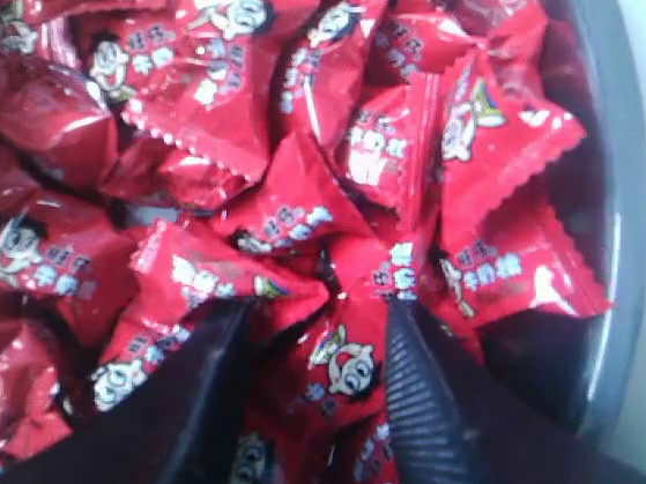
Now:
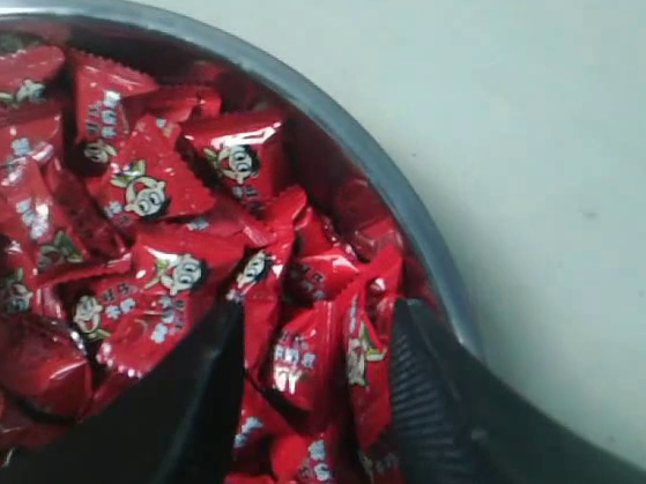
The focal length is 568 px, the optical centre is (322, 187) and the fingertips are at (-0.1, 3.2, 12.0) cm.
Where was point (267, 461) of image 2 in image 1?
[329, 262]
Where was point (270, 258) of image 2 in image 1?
[358, 10]
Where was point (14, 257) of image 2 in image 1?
out of view
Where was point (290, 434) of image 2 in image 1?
[366, 236]
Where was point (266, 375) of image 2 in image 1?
[341, 160]
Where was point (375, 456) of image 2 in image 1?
[465, 267]
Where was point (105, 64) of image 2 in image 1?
out of view
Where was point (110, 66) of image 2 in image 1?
out of view
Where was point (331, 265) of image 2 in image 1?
[435, 29]
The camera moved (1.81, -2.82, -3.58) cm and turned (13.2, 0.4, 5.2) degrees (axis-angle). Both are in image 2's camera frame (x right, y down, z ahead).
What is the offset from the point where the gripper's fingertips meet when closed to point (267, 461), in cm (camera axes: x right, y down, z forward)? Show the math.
Match in image 1: (329, 262)
Lens distortion: small
Without the rotation = (329, 262) rotated by (-13.2, -0.4, -5.2) degrees = (339, 401)
Disparity in x = 339 - 267 = 72 px
Pixels from centre = 339 - 322 = 17 px
Depth = (focal length * move right - pixels from centre * move ahead) / disparity = (568 * 1.81 - 17 * (-3.58)) / 72 = (1028.08 - (-60.86)) / 72 = 1088.94 / 72 = 15.1 cm
Right of the camera = (x - centre x) * depth / focal length = (267 - 322) * 15.1 / 568 = -1.5 cm
Down from the camera = (y - centre y) * depth / focal length = (461 - 187) * 15.1 / 568 = 7.3 cm
Offset = (right, down, depth) - fingertips = (-1.5, 7.3, 15.1) - (-0.1, 3.2, 12.0) = (-1.4, 4.1, 3.1) cm
Would closing now pinch that exact spot? no
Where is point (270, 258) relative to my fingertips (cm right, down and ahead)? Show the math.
Match in image 1: (358, 10)
Lens distortion: small
Without the rotation = (358, 10) rotated by (-13.2, -0.4, -5.2) degrees = (343, 144)
Disparity in y = 144 - 258 = -114 px
Pixels from centre = 144 - 187 = -43 px
Depth = (focal length * move down - pixels from centre * move ahead) / disparity = (568 * (-2.82) - (-43) * (-3.58)) / (-114) = (-1601.76 - 153.94) / (-114) = -1755.7 / (-114) = 15.4 cm
Right of the camera = (x - centre x) * depth / focal length = (270 - 322) * 15.4 / 568 = -1.4 cm
Down from the camera = (y - centre y) * depth / focal length = (258 - 187) * 15.4 / 568 = 1.9 cm
Offset = (right, down, depth) - fingertips = (-1.4, 1.9, 15.4) - (-0.1, 3.2, 12.0) = (-1.3, -1.3, 3.4) cm
Would closing now pinch that exact spot? no
